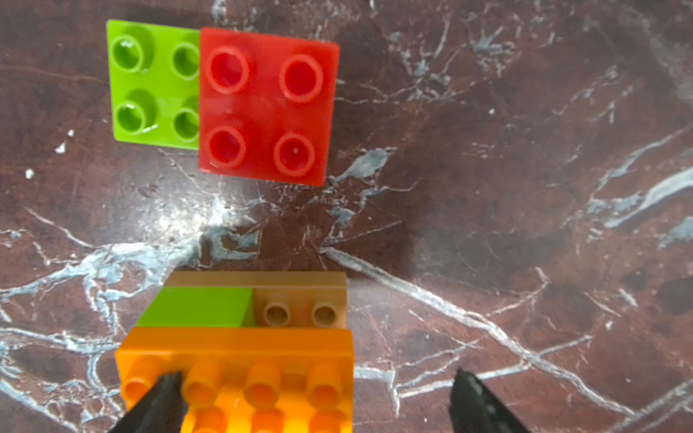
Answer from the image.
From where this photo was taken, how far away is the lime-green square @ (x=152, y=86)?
Depth: 0.093 m.
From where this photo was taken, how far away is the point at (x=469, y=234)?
Depth: 0.128 m.
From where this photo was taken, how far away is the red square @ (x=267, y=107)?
Depth: 0.079 m.
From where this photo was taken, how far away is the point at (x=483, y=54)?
Depth: 0.107 m.
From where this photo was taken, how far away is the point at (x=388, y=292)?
Depth: 0.135 m.
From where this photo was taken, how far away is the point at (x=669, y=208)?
Depth: 0.129 m.
